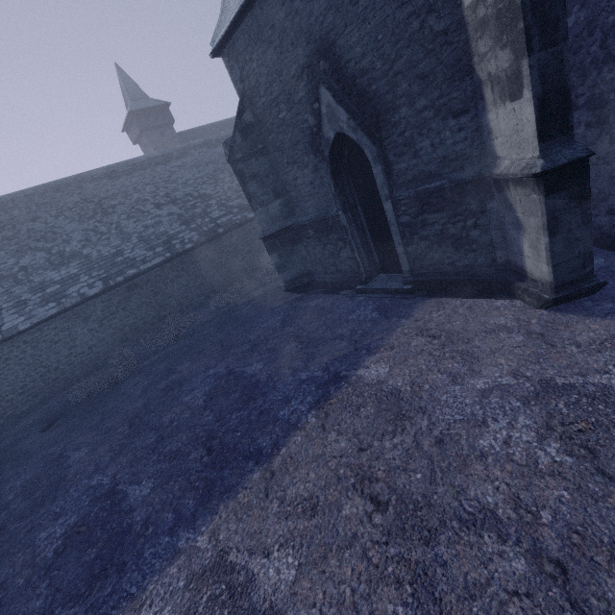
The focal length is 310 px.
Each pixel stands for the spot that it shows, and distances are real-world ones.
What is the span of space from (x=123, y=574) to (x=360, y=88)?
9.29 m

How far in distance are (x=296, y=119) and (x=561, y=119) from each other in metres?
5.94

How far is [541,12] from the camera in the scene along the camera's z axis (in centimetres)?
379

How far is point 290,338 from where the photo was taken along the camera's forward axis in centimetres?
843

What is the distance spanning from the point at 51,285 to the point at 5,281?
189 centimetres

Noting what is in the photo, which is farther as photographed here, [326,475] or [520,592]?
[326,475]

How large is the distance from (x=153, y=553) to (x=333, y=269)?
26.0 feet

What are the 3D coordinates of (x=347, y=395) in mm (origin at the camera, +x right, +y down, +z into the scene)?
(708, 1561, 5461)

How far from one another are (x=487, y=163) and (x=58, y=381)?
16.9 metres

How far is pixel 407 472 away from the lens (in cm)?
378

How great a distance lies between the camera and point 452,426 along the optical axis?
4.09 m

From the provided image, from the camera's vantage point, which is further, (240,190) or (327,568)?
(240,190)

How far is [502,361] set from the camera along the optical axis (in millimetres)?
4715

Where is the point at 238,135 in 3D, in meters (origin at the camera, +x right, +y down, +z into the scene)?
(-2.10, -5.25, 9.41)

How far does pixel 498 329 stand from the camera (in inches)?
213

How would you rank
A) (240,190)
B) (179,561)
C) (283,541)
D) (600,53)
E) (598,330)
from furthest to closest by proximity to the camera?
(240,190), (600,53), (598,330), (179,561), (283,541)

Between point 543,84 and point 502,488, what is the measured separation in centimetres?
505

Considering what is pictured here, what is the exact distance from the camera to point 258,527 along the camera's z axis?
393 cm

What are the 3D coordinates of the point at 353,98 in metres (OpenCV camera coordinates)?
(1.00, -4.60, 6.77)

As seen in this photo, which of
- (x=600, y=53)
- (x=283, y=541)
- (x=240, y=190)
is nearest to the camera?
(x=283, y=541)

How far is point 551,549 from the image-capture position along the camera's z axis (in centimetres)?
266

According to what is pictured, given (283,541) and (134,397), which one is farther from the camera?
(134,397)

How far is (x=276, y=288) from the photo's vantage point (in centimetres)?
1345
